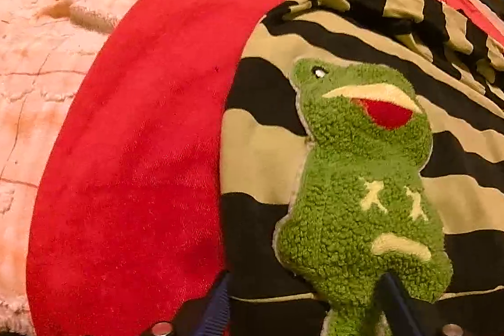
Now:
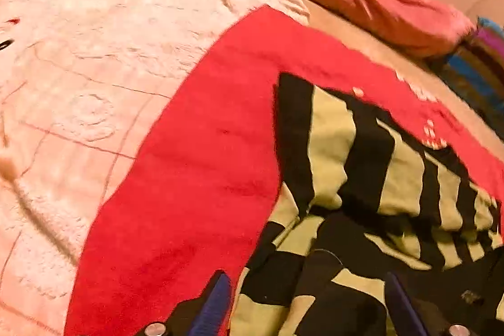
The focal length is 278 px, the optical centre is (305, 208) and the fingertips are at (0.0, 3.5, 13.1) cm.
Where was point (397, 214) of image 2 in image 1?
[402, 17]
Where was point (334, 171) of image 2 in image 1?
out of view
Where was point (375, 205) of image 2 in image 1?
[380, 8]
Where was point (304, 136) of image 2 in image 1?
out of view
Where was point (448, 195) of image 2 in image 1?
[456, 26]
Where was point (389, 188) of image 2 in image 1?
[392, 0]
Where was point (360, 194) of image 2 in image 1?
[365, 1]
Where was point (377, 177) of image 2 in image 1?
out of view
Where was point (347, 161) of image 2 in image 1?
out of view
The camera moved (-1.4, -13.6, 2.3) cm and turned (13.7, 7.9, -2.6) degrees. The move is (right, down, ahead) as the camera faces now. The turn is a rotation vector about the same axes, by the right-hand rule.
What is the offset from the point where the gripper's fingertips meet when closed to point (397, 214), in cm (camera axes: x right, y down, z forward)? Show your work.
Match in image 1: (402, 17)
Lens distortion: too large to triangulate
Estimated depth ≈ 25.2 cm
Right of the camera ≈ 8.7 cm
Down from the camera ≈ 0.6 cm
From the fingertips = (right, down, depth) - fingertips = (8.7, 0.6, 25.2) - (0.0, 3.5, 13.1) = (8.7, -2.9, 12.1) cm
Between the fingers? no
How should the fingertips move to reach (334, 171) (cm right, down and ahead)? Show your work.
Match in image 1: out of view, so can't triangulate
Estimated depth ≈ 24.0 cm
Right of the camera = (x - centre x) × depth / focal length = (334 - 305) × 24.0 / 278 = 2.5 cm
Down from the camera = (y - centre y) × depth / focal length = (171 - 208) × 24.0 / 278 = -3.2 cm
From the fingertips = (right, down, depth) - fingertips = (2.5, -3.2, 24.0) - (0.0, 3.5, 13.1) = (2.5, -6.7, 10.9) cm
Between the fingers? no
